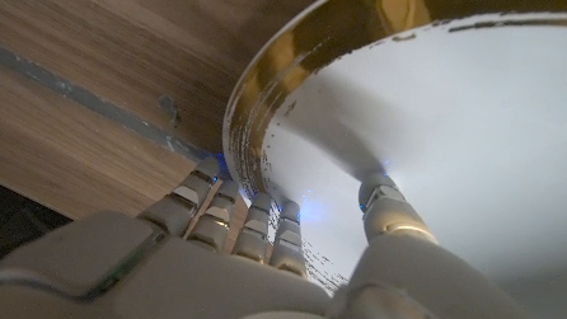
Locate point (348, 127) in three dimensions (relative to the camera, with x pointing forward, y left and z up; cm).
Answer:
(12.2, -2.7, 1.2)

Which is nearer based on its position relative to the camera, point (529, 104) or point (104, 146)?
point (529, 104)

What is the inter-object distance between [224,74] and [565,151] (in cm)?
13.8

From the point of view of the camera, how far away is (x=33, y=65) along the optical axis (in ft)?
0.532

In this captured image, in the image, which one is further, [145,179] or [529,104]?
[145,179]

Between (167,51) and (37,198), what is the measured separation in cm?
26.1

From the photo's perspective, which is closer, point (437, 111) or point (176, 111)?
point (437, 111)

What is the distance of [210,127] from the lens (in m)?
0.156

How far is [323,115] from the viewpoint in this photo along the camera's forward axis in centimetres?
11.9

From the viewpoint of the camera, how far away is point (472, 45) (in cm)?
9.2

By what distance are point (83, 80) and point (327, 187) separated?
0.484 feet

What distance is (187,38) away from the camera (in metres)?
0.127

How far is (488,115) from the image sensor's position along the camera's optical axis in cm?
10.7

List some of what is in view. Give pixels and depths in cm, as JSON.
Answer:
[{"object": "plate", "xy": [469, 139], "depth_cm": 11.5}]

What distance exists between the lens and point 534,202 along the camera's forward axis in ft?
0.415

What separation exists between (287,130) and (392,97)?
0.043m

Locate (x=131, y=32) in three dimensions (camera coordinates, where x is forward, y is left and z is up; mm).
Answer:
(133, 70, 54)

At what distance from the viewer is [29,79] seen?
0.558 ft
